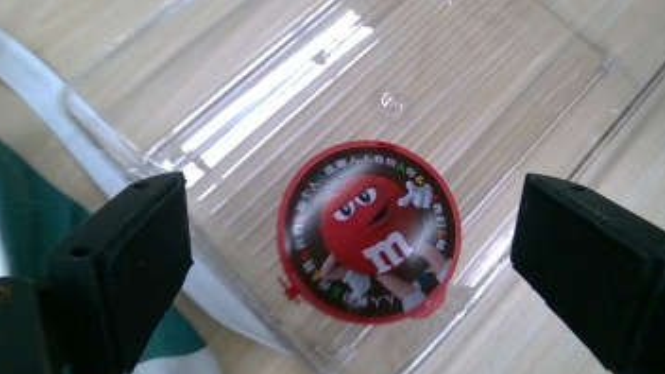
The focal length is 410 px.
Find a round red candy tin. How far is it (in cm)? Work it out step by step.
Location: (369, 214)
Edges: (278, 232), (460, 232)
Size in pixels = 460 - 278 = 182 px
Real size: about 6.2 cm
Depth = focal length * real size / size in pixels = 410 * 6.2 / 182 = 14.0 cm
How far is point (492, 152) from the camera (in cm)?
23.8
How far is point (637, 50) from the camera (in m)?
0.260
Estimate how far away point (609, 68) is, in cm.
25.5
